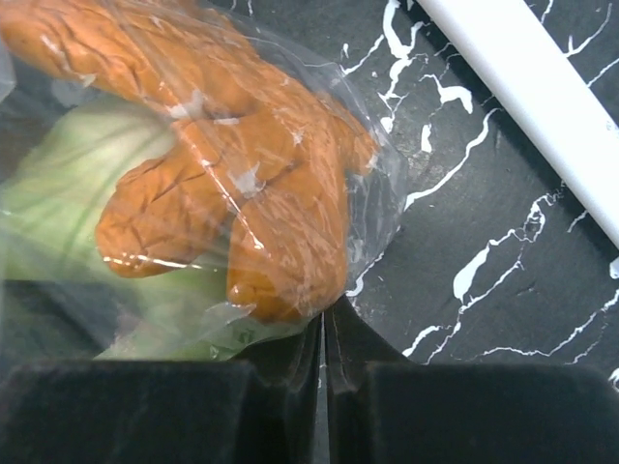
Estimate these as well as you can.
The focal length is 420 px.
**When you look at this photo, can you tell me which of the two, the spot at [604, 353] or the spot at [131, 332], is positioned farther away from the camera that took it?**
the spot at [604, 353]

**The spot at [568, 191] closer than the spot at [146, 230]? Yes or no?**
no

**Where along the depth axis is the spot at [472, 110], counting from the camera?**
about 169 mm

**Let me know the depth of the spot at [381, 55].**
about 164 mm

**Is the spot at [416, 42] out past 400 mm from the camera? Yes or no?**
no

